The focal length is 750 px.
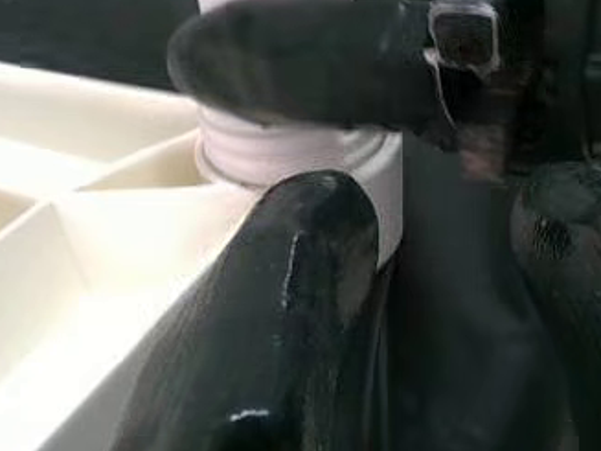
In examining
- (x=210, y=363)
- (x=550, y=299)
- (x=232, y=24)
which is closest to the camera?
(x=210, y=363)

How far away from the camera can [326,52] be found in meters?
0.124

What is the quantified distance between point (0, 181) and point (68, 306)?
5.4 cm

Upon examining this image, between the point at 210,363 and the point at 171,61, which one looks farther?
the point at 171,61

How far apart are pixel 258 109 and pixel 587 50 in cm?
6.0

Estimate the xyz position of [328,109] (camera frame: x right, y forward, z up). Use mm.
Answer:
(5, 130, 20)

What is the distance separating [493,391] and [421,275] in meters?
0.032

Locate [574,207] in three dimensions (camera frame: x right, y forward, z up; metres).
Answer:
(0.030, 0.078, 0.002)

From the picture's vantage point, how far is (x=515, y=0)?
0.111 metres

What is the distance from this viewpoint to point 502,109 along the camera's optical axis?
0.115m

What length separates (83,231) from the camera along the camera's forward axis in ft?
0.516

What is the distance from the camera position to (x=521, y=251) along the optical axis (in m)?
0.096

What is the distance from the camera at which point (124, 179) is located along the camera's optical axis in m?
0.163

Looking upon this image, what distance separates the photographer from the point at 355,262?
92 millimetres

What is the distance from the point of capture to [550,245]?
8.3 centimetres

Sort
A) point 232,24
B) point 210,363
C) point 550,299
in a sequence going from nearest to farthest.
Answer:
point 210,363
point 550,299
point 232,24

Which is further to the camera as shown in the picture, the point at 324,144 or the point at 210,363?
the point at 324,144

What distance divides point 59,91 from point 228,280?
16.4cm

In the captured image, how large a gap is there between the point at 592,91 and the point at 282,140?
60 mm

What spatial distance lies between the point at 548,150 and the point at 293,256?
7.1 cm

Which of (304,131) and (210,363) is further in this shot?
(304,131)

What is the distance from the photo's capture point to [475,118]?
0.383 ft

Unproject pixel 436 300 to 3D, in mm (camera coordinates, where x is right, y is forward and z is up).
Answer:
(32, 176, -18)
